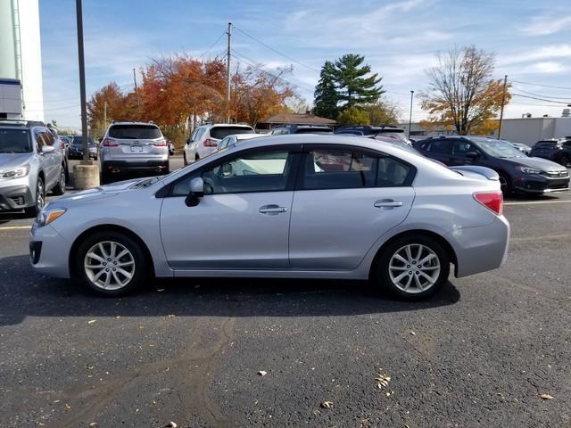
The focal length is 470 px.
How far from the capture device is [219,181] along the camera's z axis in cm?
462

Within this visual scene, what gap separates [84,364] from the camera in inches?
133

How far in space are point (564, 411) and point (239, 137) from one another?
983 cm

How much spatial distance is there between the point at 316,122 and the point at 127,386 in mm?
50315

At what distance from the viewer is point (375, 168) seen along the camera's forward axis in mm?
4625

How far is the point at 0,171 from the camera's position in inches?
305

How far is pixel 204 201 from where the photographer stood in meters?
4.49

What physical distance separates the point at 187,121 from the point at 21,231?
40.1m

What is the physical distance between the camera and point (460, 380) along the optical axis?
3.24 m

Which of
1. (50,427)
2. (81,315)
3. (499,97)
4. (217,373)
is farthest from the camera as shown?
(499,97)

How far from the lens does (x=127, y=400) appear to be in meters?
2.94

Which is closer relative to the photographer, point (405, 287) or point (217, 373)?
point (217, 373)

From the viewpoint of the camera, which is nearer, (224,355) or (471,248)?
(224,355)

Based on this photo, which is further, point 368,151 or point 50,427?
point 368,151

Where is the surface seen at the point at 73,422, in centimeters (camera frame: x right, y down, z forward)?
(-122, 120, 273)

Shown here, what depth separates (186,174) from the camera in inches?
180

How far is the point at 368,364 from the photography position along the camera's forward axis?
11.3 ft

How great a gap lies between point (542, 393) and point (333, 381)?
4.42 ft

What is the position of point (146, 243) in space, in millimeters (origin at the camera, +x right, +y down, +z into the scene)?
(-1317, 284, 4504)

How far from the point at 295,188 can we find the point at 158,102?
39.9m

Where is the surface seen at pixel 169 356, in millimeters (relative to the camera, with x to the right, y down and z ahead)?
(-863, 1055, 3518)

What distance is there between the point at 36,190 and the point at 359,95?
65.3 m

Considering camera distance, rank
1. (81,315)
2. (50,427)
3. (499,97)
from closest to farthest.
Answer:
(50,427) → (81,315) → (499,97)
